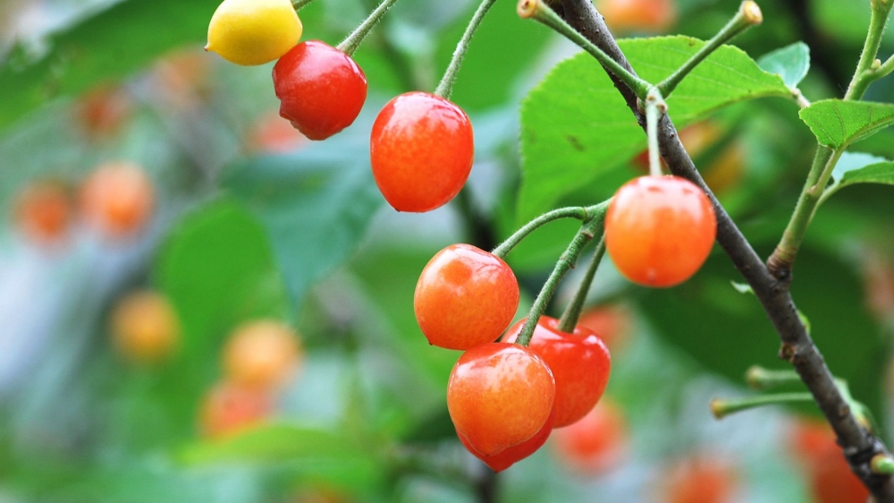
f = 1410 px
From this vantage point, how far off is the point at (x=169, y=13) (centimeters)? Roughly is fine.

34 centimeters

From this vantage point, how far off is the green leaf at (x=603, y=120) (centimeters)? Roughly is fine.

23 centimeters

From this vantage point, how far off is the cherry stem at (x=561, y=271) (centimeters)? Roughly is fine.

20 centimeters

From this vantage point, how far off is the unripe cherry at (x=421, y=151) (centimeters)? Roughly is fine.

19 centimeters

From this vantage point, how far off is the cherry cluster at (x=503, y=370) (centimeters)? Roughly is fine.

19 centimeters

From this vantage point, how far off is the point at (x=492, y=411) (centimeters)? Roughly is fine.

19 centimeters

